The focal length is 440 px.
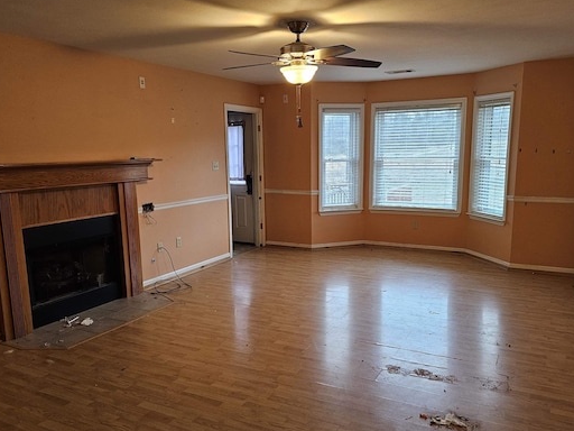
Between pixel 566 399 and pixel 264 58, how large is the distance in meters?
4.12

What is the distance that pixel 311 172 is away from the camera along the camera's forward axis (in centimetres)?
670

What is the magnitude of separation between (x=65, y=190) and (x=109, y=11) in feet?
5.63

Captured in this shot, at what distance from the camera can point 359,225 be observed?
23.3 ft

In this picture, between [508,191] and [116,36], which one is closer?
[116,36]

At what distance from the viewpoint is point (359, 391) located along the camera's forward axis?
9.12 ft

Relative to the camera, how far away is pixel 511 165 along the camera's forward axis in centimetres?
541

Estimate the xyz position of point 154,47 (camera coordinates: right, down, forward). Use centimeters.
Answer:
(-127, -160, 426)

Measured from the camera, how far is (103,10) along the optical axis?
3.14 metres

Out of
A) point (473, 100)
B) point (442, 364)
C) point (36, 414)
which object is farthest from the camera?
point (473, 100)

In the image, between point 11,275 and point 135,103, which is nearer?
point 11,275

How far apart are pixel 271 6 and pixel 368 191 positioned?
4.33 m

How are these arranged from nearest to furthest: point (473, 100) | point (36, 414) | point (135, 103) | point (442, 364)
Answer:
point (36, 414)
point (442, 364)
point (135, 103)
point (473, 100)

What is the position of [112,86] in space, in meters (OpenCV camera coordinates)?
(-1.79, -1.32, 4.57)

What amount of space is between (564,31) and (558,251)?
2.68m

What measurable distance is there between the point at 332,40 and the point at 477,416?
3.28 metres

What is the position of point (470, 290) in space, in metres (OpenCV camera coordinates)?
(2.02, 0.82, 4.75)

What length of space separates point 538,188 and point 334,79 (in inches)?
121

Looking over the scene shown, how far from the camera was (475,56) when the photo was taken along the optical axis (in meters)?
4.83

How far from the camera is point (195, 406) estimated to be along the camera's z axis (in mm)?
2655

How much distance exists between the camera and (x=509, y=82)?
5.37m

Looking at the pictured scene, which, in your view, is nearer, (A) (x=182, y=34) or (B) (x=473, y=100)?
(A) (x=182, y=34)

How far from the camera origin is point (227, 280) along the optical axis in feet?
17.5
